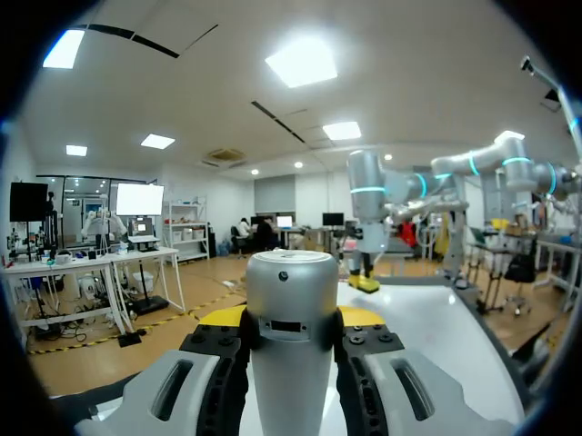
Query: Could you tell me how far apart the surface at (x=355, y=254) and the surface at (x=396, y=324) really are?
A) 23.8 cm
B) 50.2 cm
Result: A
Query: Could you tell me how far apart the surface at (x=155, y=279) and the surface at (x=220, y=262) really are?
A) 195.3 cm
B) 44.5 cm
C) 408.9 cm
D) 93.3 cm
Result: A
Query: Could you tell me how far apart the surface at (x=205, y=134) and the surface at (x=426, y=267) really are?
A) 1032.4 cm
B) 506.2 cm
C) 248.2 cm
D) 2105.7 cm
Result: B
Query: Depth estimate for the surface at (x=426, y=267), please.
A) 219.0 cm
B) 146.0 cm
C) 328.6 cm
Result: C
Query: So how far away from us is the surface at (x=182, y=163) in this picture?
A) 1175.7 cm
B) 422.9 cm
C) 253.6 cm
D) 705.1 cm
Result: B
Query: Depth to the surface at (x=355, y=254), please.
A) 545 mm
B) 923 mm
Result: A
